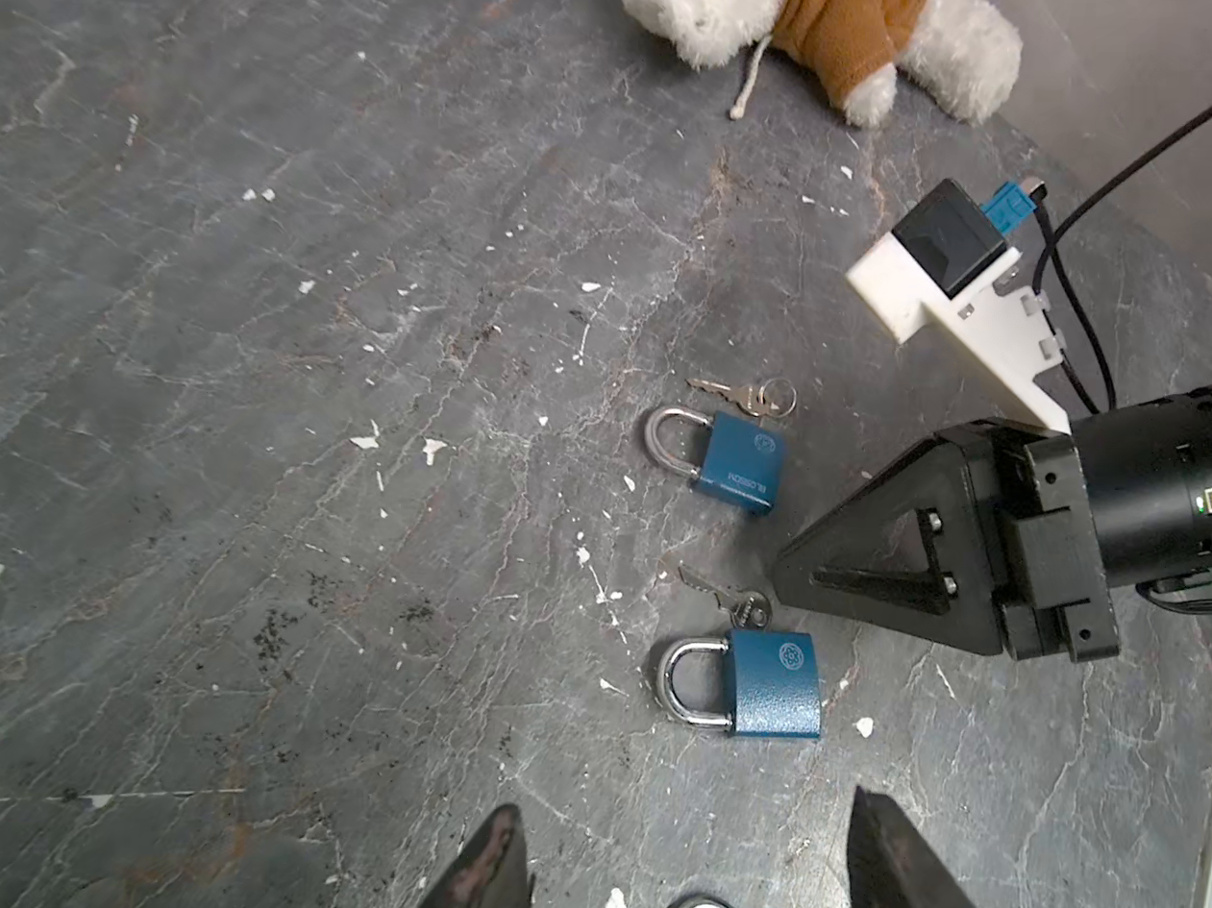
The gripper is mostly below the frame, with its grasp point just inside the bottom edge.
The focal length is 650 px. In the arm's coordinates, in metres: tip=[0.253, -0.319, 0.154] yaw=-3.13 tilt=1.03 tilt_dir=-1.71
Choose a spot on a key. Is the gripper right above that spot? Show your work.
Key: pixel (743, 602)
Going straight down, the gripper lands at: (583, 879)
Offset right in the picture ≈ 0.058 m
Offset up in the picture ≈ 0.093 m
Picture right, in the arm's axes = (cos(yaw), sin(yaw)) = (cos(-3.13), sin(-3.13)) = (-1.000, -0.012)
Picture up, in the arm's axes = (-sin(yaw), cos(yaw)) = (0.012, -1.000)
Move = offset right * picture right + offset up * picture up = 0.058 * (-1.000, -0.012) + 0.093 * (0.012, -1.000) = (-0.057, -0.094) m
Target = tip + move = (0.253, -0.319) + (-0.057, -0.094) = (0.196, -0.413) m
Length of the move = sqrt((-0.057)^2 + (-0.094)^2) = 0.110 m
Lined up (within 0.02 m)? 0.110 >= 0.02, so no
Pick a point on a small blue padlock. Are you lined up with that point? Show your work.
Small blue padlock: pixel (743, 458)
Going straight down, the gripper lands at: (583, 879)
Offset right in the picture ≈ 0.056 m
Offset up in the picture ≈ 0.148 m
Picture right, in the arm's axes = (cos(yaw), sin(yaw)) = (cos(-3.13), sin(-3.13)) = (-1.000, -0.012)
Picture up, in the arm's axes = (-sin(yaw), cos(yaw)) = (0.012, -1.000)
Move = offset right * picture right + offset up * picture up = 0.056 * (-1.000, -0.012) + 0.148 * (0.012, -1.000) = (-0.054, -0.149) m
Target = tip + move = (0.253, -0.319) + (-0.054, -0.149) = (0.199, -0.468) m
Length of the move = sqrt((-0.054)^2 + (-0.149)^2) = 0.158 m
Lined up (within 0.02 m)? 0.158 >= 0.02, so no
